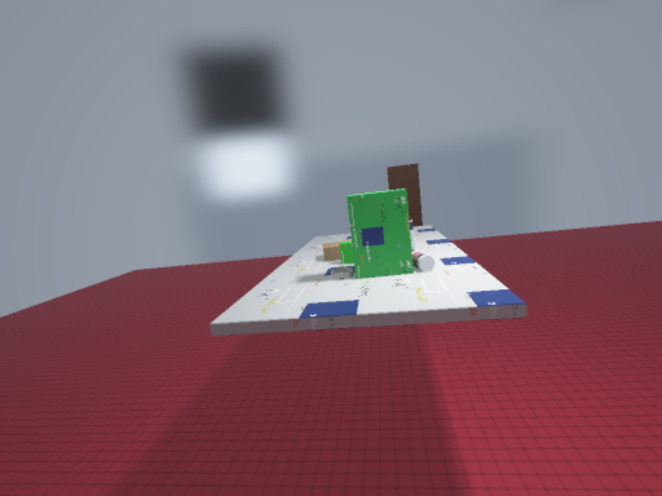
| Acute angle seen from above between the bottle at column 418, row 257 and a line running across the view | 81 degrees |
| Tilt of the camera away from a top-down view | 81 degrees |
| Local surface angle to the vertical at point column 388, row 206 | 0 degrees |
